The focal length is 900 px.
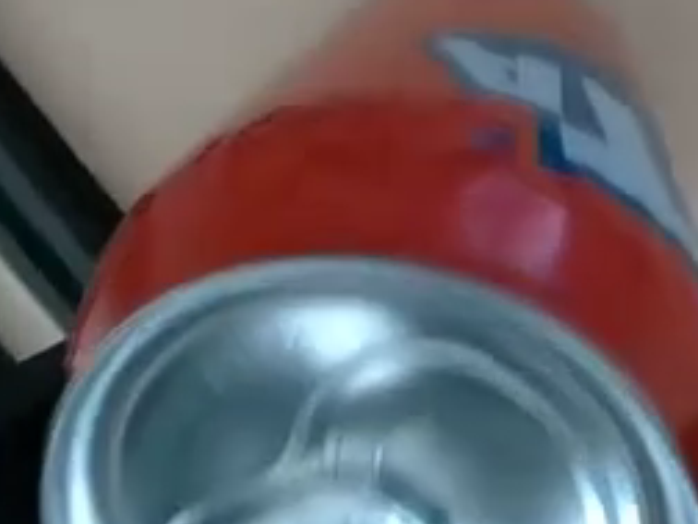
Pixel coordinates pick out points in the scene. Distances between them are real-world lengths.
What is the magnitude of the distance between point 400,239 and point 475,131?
0.014m

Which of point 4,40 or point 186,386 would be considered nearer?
point 186,386

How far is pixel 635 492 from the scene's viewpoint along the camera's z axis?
6.6cm

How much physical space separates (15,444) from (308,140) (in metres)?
0.038

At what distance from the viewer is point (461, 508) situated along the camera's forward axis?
7.0cm

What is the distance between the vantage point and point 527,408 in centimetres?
6.6

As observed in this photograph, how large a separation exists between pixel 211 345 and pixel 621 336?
3.0 centimetres

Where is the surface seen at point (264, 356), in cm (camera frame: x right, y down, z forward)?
(-0.6, 0.7, 6.9)

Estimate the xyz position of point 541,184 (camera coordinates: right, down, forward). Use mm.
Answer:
(15, -6, 69)

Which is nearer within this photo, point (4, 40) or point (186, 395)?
point (186, 395)

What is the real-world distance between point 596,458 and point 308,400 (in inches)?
0.86

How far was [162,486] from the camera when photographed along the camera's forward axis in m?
0.075

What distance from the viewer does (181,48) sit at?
0.191 m

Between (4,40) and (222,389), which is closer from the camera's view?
(222,389)

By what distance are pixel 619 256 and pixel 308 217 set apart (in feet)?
0.079

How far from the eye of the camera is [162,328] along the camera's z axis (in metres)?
0.068

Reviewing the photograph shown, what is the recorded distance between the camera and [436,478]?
0.069 meters

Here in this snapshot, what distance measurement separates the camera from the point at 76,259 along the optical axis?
19.4 cm

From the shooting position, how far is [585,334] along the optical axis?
0.205ft

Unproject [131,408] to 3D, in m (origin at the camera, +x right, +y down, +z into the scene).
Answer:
(-0.017, 0.012, 0.073)

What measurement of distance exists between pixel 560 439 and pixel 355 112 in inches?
1.20
